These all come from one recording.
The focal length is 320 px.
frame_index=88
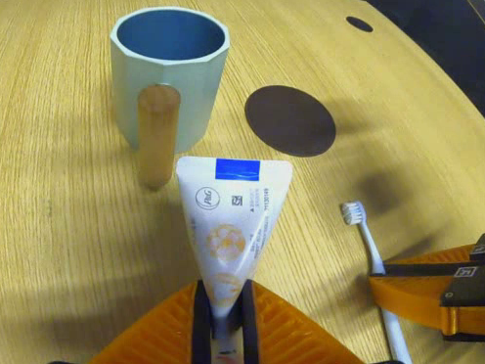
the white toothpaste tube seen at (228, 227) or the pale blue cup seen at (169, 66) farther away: the pale blue cup
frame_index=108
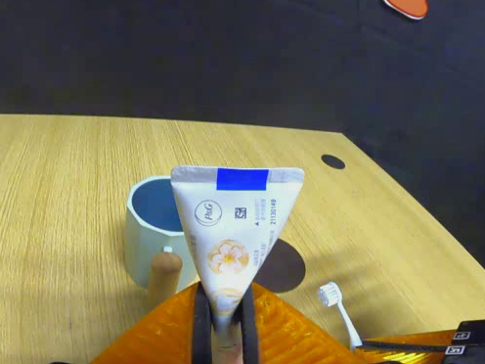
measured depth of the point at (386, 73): 66.1 cm
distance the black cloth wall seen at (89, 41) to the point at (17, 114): 21.4 cm
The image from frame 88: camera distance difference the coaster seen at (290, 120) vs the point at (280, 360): 22.5 cm
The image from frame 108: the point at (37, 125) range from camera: 46.0 cm
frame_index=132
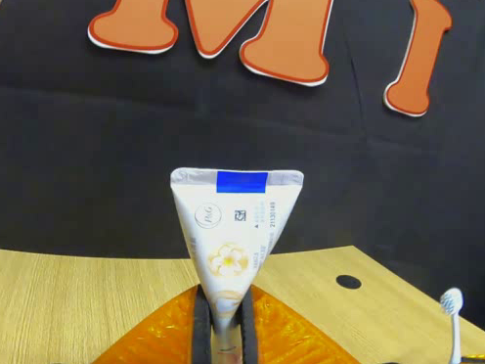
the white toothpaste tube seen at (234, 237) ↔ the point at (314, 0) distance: 50.8 cm
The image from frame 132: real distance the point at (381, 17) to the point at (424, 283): 95.5 cm
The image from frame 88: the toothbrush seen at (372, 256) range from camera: 24.7 cm
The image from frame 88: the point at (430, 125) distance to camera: 39.2 cm
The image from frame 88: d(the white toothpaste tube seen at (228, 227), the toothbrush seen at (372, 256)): 16.8 cm
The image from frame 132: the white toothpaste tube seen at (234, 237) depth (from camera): 11.7 cm
